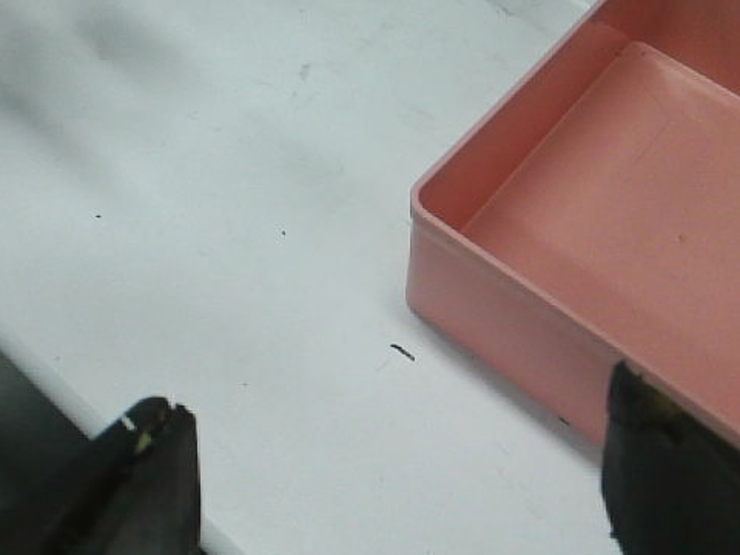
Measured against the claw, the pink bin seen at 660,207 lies right.
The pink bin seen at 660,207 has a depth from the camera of 49.7cm.
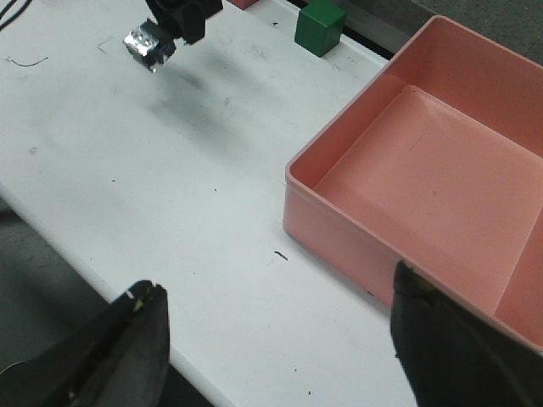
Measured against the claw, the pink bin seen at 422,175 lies right.
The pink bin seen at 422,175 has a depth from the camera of 49.5cm.
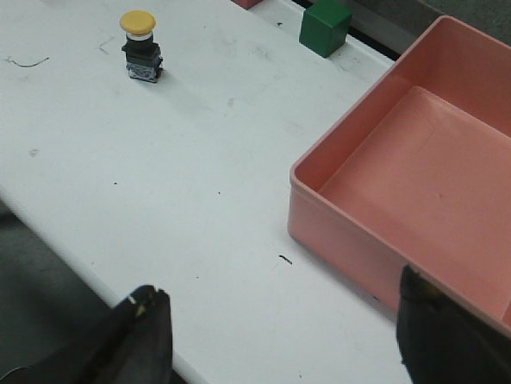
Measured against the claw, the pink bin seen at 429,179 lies right.
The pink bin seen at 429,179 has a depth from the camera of 49.6cm.
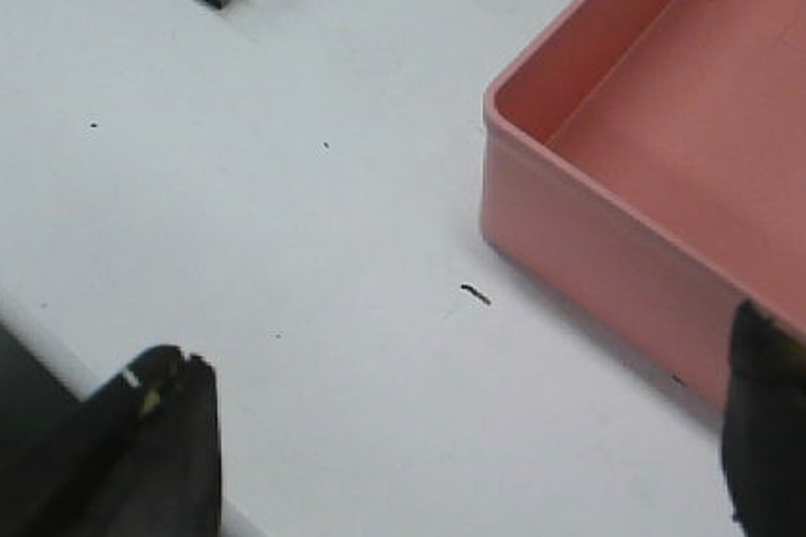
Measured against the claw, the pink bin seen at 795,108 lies right.
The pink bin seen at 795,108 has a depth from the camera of 49.1cm.
